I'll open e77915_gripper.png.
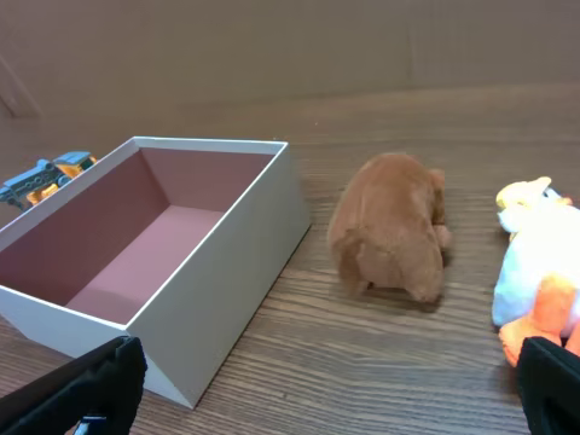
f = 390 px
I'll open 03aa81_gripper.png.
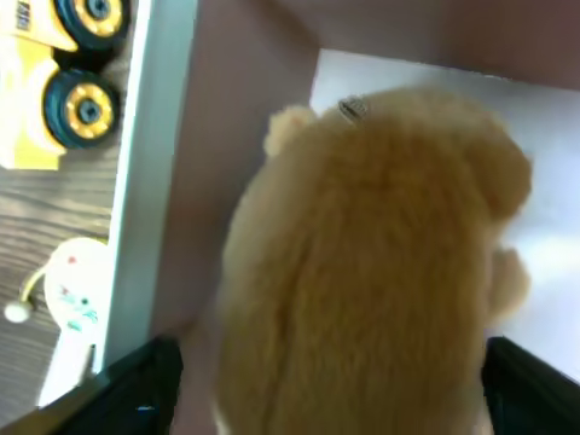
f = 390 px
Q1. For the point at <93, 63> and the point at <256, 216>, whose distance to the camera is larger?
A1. the point at <93, 63>

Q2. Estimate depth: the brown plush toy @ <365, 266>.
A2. That's 7.5 centimeters.

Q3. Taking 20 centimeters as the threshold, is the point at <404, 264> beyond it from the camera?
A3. No

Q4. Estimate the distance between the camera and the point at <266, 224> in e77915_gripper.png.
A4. The point at <266, 224> in e77915_gripper.png sits about 30.2 centimeters away.

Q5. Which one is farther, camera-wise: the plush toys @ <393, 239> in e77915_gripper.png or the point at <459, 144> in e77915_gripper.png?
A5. The point at <459, 144> in e77915_gripper.png, I'd say.

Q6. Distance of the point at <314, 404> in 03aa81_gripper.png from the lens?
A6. I'd say 7.3 centimeters.

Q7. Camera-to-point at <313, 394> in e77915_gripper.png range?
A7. The camera is 25.2 centimeters from the point at <313, 394> in e77915_gripper.png.

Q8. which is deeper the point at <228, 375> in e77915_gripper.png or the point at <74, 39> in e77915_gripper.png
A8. It would be the point at <74, 39> in e77915_gripper.png.

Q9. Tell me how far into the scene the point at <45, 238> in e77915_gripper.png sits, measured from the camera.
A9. That's 34.3 centimeters.

